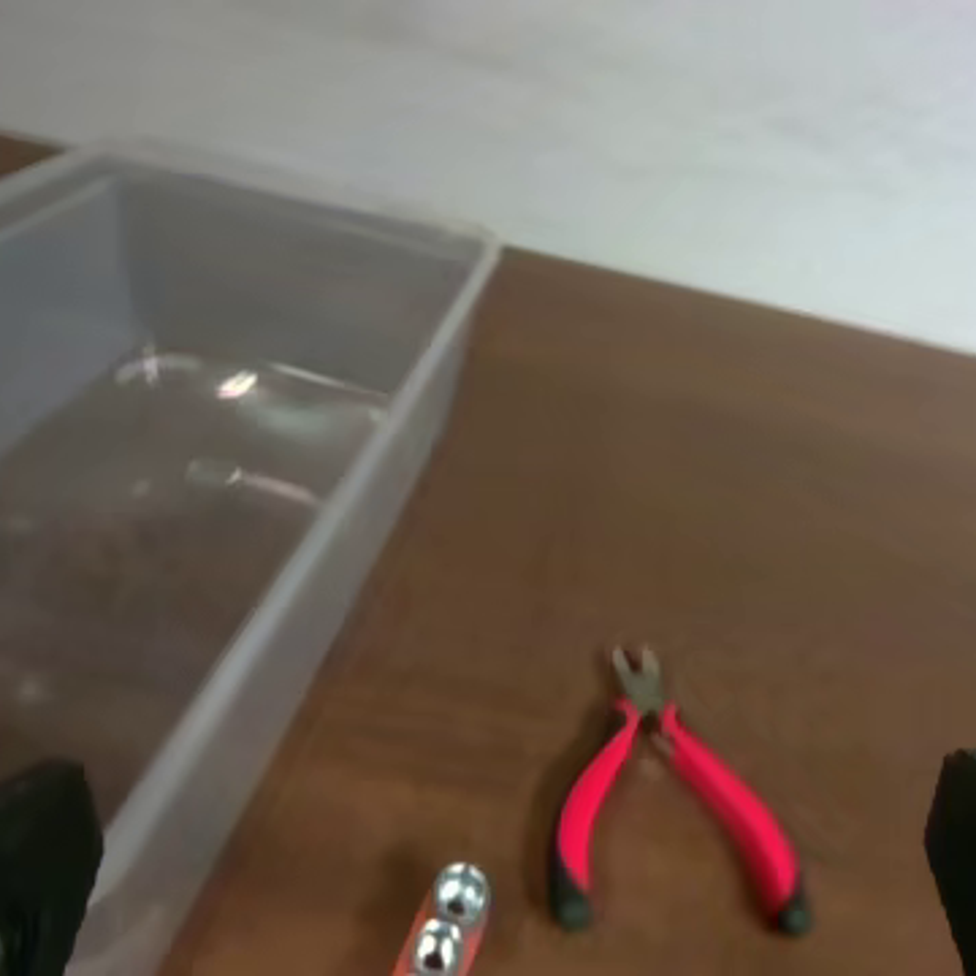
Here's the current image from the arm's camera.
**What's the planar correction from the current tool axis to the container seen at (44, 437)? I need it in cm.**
It's 20.6 centimetres left and 7.5 centimetres down in the gripper's frame.

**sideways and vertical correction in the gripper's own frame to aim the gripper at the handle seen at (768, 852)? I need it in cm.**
The sideways and vertical offset from the gripper's axis to the handle seen at (768, 852) is 7.9 centimetres right and 15.3 centimetres down.

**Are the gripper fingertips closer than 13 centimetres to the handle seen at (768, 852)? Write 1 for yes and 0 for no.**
0

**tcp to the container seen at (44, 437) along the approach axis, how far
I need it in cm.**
27.9 centimetres or so.

